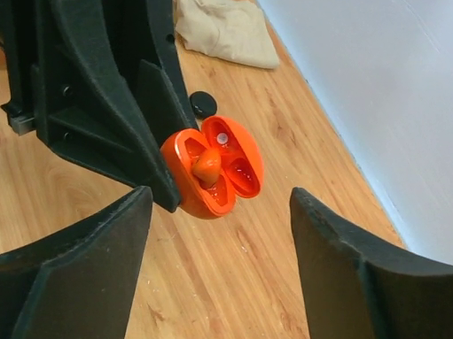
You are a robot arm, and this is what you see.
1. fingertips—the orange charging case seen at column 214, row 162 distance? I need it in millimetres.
24 mm
